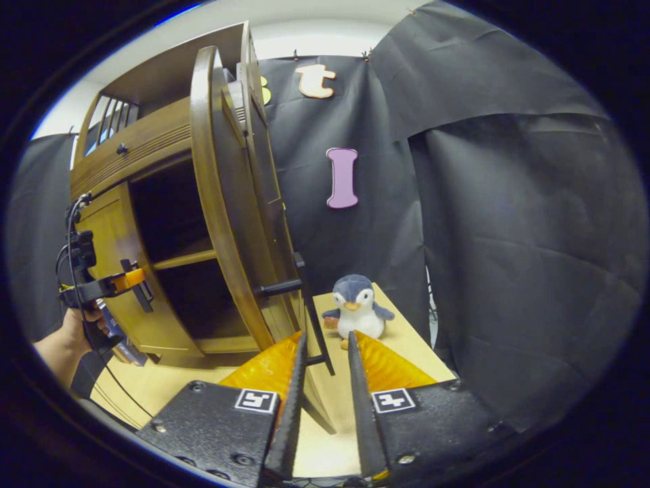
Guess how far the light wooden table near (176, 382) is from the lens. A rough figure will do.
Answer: 39 centimetres
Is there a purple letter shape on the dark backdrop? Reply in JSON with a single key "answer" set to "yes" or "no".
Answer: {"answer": "yes"}
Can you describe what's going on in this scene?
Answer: A two-fingered gripper with orange and black jaws points towards a stuffed toy and a wooden cabinet on a pale tabletop. On the left, a person's hand holds another device up to the cabinet. Dark sheeting covers the walls behind, with a few colorful letter shapes attached to it.
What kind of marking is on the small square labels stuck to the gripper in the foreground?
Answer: Black-and-white fiducial tag patterns
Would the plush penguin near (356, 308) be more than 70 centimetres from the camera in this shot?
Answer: no
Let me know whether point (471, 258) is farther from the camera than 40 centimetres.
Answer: yes
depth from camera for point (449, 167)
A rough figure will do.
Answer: 59 centimetres
